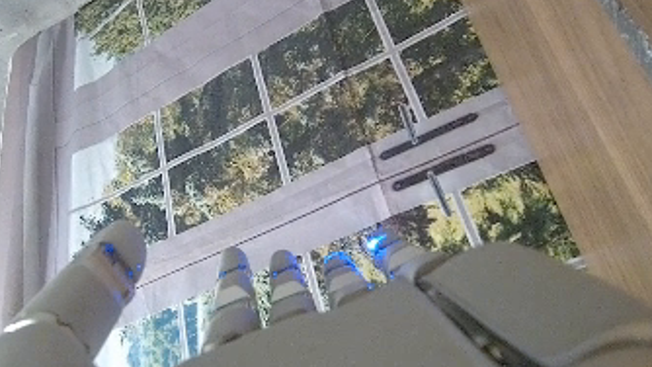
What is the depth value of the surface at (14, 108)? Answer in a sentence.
I'd say 84.6 cm.
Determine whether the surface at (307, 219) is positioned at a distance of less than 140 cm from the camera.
Yes
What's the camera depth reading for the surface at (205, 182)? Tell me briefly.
About 65.8 cm.
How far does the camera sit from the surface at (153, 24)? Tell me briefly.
About 82.6 cm from the camera.
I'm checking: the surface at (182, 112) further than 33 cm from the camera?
Yes
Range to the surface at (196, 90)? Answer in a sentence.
The camera is 73.0 cm from the surface at (196, 90).
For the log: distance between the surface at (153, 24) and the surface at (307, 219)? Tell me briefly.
Looks like 51.1 cm.
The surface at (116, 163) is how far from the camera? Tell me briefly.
Somewhere near 72.9 cm.
